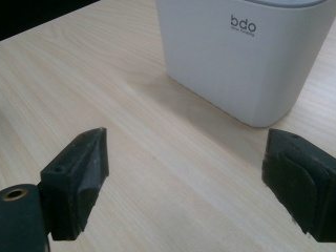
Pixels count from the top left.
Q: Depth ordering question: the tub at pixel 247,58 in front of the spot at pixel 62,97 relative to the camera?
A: yes
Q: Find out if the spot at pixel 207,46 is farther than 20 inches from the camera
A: no
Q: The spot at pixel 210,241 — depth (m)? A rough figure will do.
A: 0.16 meters
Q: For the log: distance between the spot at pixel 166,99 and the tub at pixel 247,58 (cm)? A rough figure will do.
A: 11 centimeters
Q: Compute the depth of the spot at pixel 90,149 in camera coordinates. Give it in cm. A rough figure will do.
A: 8 centimeters
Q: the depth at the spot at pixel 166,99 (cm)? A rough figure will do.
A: 26 centimeters
